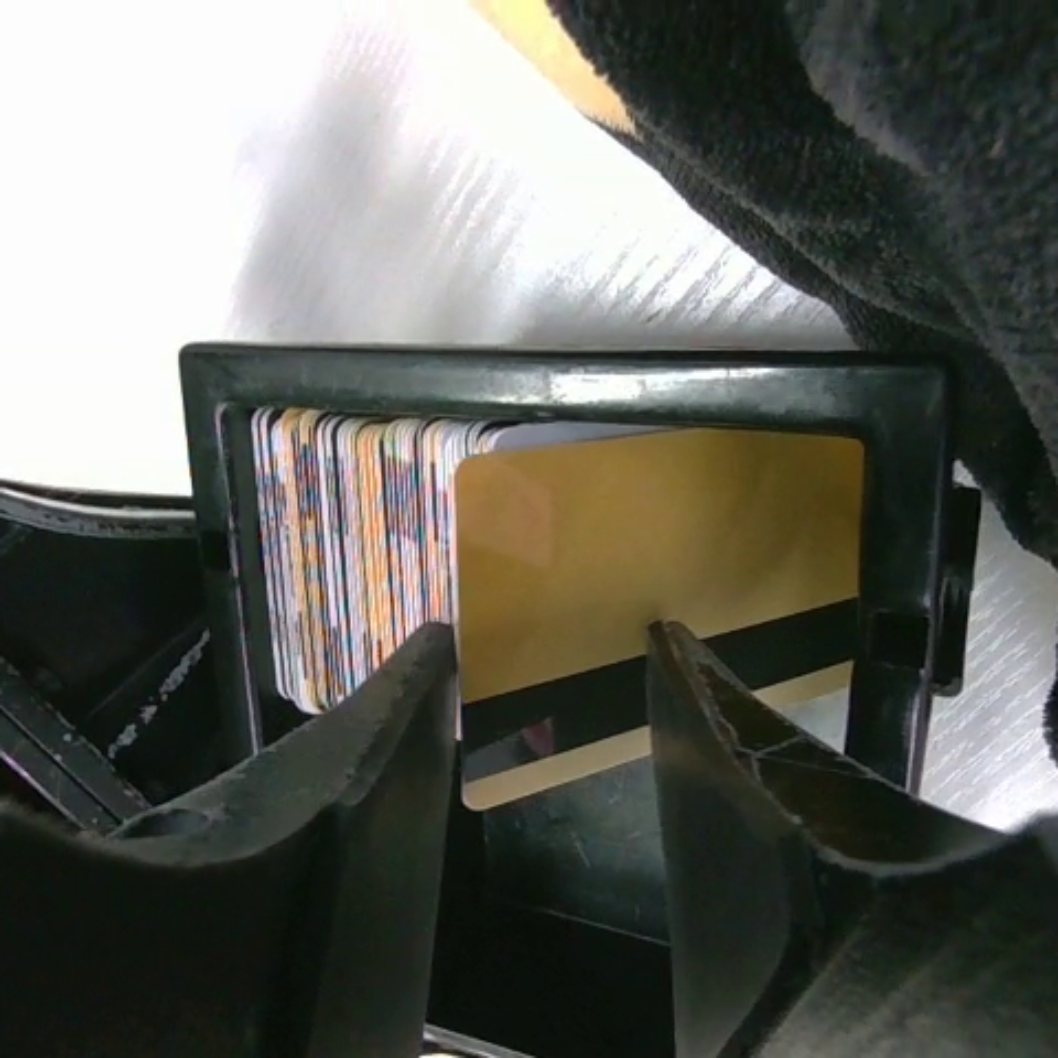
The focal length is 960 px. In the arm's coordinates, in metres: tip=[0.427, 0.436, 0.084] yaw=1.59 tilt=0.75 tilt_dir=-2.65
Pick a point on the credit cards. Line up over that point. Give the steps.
Credit cards: at (336, 552)
Where the gripper would land: (549, 639)
Offset right in the picture: about -0.035 m
Offset up in the picture: about 0.013 m
Picture right, in the arm's axes = (cos(yaw), sin(yaw)) = (cos(1.59), sin(1.59)) = (-0.019, 1.000)
Picture up, in the arm's axes = (-sin(yaw), cos(yaw)) = (-1.000, -0.019)
Move = offset right * picture right + offset up * picture up = -0.035 * (-0.019, 1.000) + 0.013 * (-1.000, -0.019) = (-0.012, -0.035) m
Target = tip + move = (0.427, 0.436) + (-0.012, -0.035) = (0.415, 0.401) m
Distance to move = sqrt((-0.012)^2 + (-0.035)^2) = 0.037 m
Already lined up (within 0.02 m)? 0.037 >= 0.02, so no
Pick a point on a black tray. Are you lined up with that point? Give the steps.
Black tray: at (556, 380)
Where the gripper would land: (549, 639)
Offset right in the picture: about 0.003 m
Offset up in the picture: about 0.041 m
Picture right, in the arm's axes = (cos(yaw), sin(yaw)) = (cos(1.59), sin(1.59)) = (-0.019, 1.000)
Picture up, in the arm's axes = (-sin(yaw), cos(yaw)) = (-1.000, -0.019)
Move = offset right * picture right + offset up * picture up = 0.003 * (-0.019, 1.000) + 0.041 * (-1.000, -0.019) = (-0.041, 0.002) m
Target = tip + move = (0.427, 0.436) + (-0.041, 0.002) = (0.386, 0.438) m
Distance to move = sqrt((-0.041)^2 + 0.002^2) = 0.041 m
Lined up (within 0.02 m)? 0.041 >= 0.02, so no
